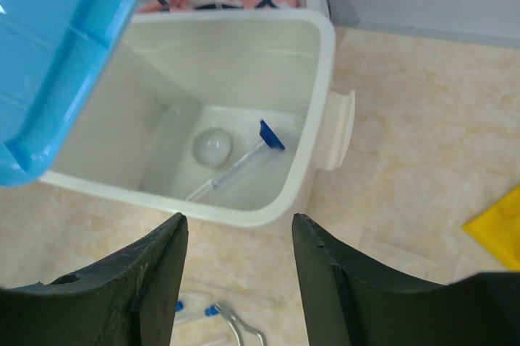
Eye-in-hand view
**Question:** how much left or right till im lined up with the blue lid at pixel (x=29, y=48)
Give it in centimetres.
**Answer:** About 11.3 cm left, I think.

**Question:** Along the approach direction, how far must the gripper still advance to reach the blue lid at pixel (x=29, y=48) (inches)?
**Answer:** Roughly 3.0 in.

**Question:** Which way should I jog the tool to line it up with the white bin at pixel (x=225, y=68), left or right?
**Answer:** Easy: left.

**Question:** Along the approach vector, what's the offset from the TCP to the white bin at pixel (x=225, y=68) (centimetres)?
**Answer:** 30.9 cm in the pointing direction.

